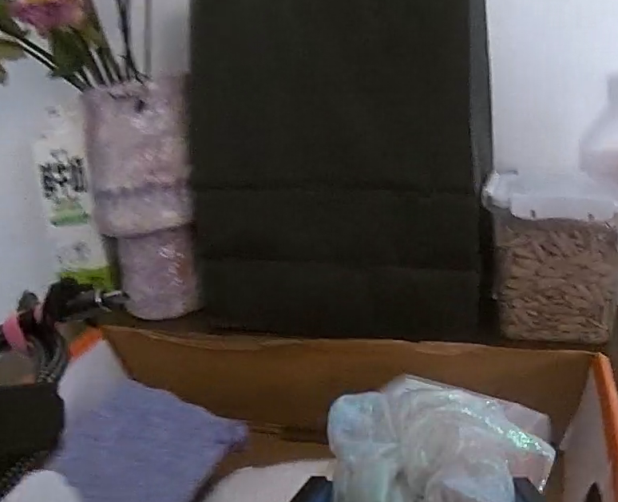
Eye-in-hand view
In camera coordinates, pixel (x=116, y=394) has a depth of 341 millimeters.
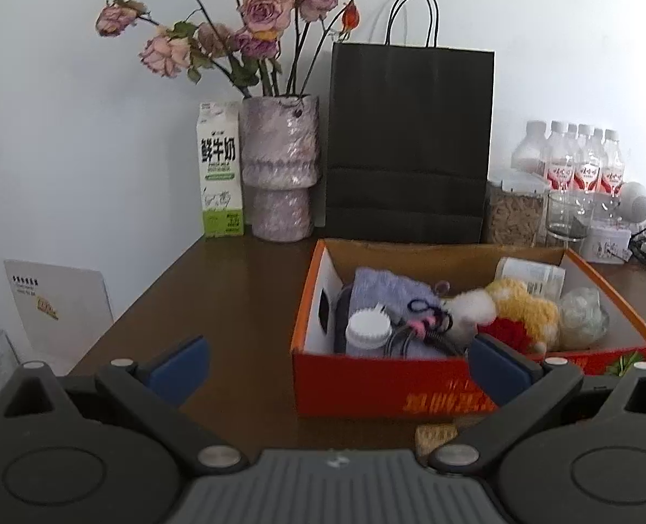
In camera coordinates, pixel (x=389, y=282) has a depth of 438 millimeters.
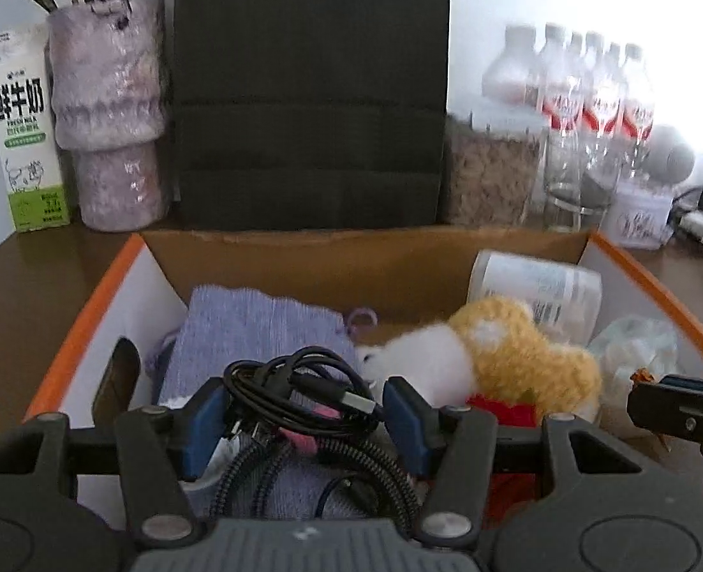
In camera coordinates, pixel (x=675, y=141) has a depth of 502 millimeters.
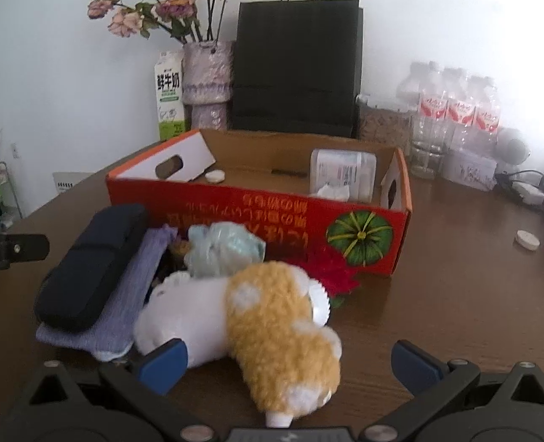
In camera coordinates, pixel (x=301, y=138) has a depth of 470 millimeters.
